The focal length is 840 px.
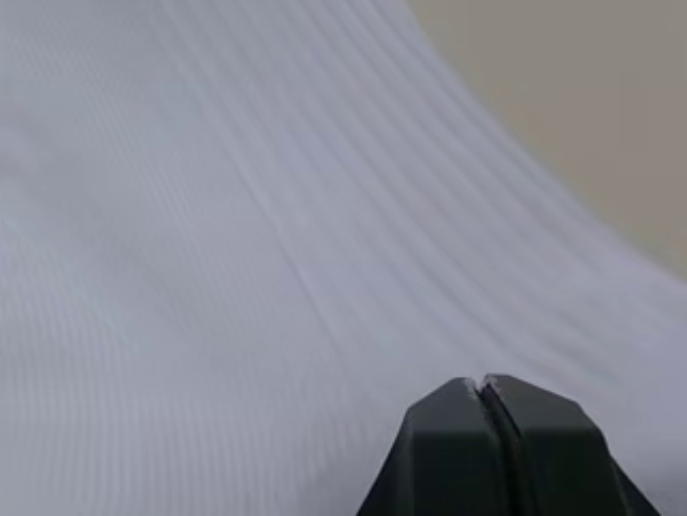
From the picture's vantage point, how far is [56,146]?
124 millimetres

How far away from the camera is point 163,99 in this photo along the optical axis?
13.4 cm

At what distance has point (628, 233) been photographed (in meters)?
0.116

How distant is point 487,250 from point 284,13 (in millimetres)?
58

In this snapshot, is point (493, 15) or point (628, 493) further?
point (493, 15)

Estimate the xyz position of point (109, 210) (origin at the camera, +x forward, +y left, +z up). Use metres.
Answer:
(0.117, 0.032, 0.006)

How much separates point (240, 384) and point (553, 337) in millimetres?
41

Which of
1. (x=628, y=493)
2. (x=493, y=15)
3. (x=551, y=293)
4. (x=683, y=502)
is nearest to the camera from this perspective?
(x=628, y=493)

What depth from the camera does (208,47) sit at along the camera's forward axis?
141 mm

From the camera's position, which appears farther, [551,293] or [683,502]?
[551,293]

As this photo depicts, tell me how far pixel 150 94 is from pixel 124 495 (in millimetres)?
69

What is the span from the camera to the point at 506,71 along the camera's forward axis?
13.5 centimetres

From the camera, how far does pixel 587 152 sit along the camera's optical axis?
0.413ft

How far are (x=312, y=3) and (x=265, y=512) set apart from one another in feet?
0.298

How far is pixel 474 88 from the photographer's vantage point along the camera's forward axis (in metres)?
0.132

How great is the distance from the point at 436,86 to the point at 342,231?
31 mm

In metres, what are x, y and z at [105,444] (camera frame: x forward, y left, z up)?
(0.092, 0.026, -0.020)

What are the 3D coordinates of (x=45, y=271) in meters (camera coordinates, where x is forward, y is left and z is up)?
(0.108, 0.037, -0.002)

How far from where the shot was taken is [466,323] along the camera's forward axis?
10.9cm

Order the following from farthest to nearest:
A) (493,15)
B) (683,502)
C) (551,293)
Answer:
(493,15) > (551,293) > (683,502)

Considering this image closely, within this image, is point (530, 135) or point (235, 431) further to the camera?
point (530, 135)

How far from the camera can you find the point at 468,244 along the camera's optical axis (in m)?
0.116
